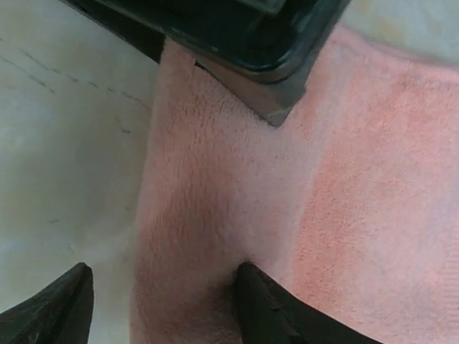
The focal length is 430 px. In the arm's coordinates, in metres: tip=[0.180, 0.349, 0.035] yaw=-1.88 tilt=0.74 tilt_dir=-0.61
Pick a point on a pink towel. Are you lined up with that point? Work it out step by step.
Pink towel: at (335, 199)
Spot straight below the gripper: (167, 271)
Offset right in the picture ~ 0.073 m
Offset up in the picture ~ 0.021 m
Picture right, in the arm's axes = (cos(yaw), sin(yaw)) = (cos(-1.88), sin(-1.88)) = (-0.304, -0.953)
Picture up, in the arm's axes = (-sin(yaw), cos(yaw)) = (0.953, -0.304)
Move = offset right * picture right + offset up * picture up = 0.073 * (-0.304, -0.953) + 0.021 * (0.953, -0.304) = (-0.002, -0.076) m
New position = tip + move = (0.180, 0.349) + (-0.002, -0.076) = (0.178, 0.273) m
Distance to move = sqrt((-0.002)**2 + (-0.076)**2) = 0.076 m
Lined up (within 0.02 m)? 0.076 >= 0.02, so no
